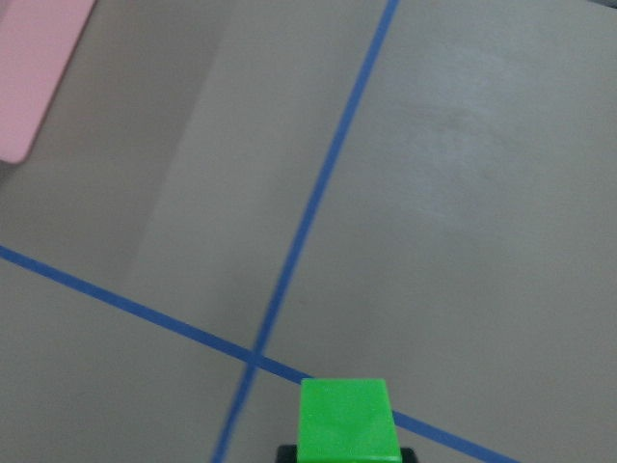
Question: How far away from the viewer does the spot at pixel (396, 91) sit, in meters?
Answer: Roughly 0.399 m.

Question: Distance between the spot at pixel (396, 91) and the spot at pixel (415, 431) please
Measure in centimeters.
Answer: approx 28.6 cm

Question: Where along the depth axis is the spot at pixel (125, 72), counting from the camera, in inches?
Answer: Approximately 16.6 in.

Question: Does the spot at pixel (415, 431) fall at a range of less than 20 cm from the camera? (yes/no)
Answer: no

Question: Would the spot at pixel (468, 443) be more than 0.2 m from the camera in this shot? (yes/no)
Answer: yes

